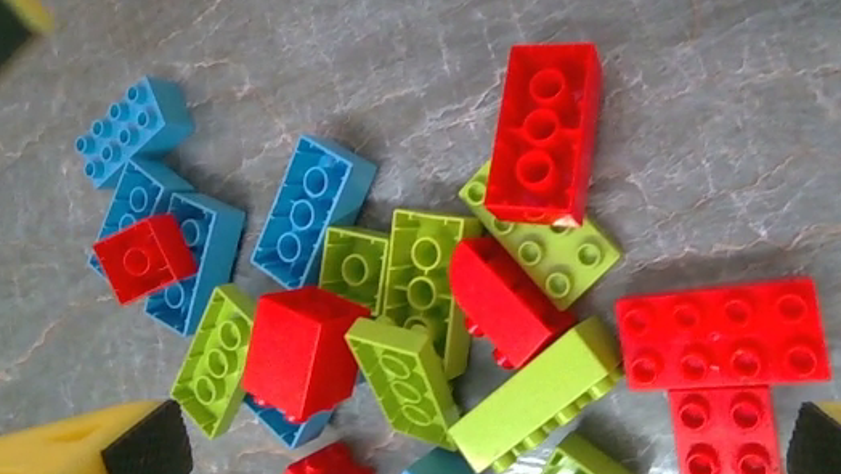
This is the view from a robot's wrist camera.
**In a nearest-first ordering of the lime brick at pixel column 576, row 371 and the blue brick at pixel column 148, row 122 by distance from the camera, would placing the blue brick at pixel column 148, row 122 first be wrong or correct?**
Wrong.

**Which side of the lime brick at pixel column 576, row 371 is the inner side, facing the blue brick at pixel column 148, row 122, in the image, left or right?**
Left.

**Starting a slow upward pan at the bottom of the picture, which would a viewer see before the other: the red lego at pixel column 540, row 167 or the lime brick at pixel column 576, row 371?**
The lime brick.

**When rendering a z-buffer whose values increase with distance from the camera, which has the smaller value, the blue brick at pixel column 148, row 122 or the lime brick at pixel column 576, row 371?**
The lime brick.

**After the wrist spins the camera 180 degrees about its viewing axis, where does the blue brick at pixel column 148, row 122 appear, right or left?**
Right.

